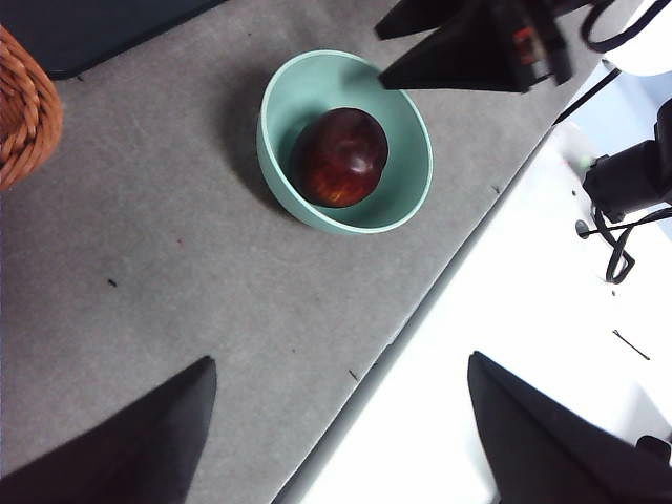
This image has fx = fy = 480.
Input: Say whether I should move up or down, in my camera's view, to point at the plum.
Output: Up.
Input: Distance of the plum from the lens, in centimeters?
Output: 28.9 centimeters.
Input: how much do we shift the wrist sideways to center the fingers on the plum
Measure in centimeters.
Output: 0.3 centimeters to the left.
